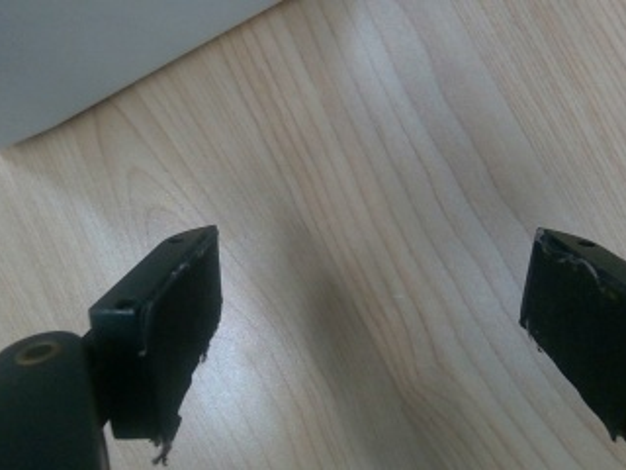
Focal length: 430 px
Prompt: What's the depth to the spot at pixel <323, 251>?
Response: It's 15.0 centimeters away.

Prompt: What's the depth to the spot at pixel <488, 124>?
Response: It's 15.2 centimeters away.

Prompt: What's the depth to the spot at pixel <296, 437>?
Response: It's 14.6 centimeters away.

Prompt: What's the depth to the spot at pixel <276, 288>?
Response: It's 14.9 centimeters away.

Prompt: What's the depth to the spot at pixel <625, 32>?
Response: It's 15.4 centimeters away.

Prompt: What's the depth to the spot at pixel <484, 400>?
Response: It's 14.7 centimeters away.

